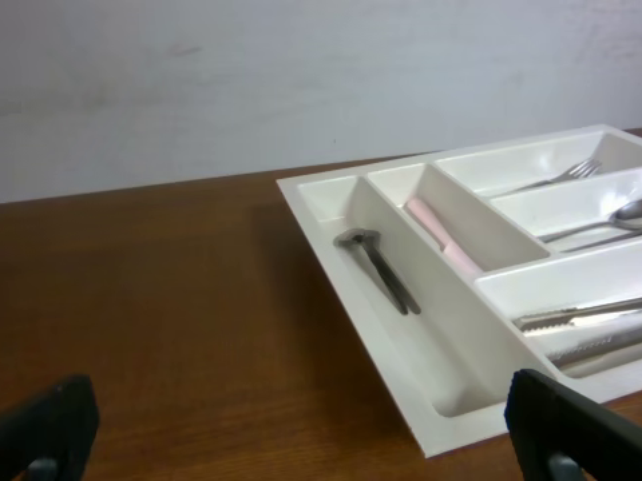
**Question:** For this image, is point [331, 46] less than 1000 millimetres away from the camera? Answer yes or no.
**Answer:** yes

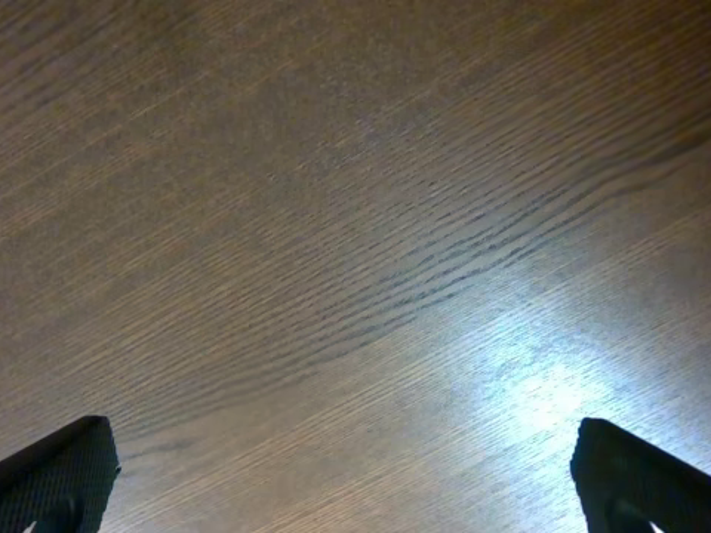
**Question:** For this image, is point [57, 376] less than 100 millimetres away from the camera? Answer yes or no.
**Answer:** no

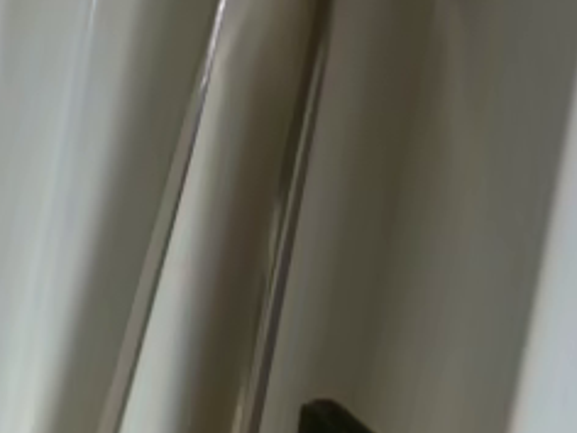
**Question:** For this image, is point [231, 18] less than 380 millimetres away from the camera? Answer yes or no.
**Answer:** yes

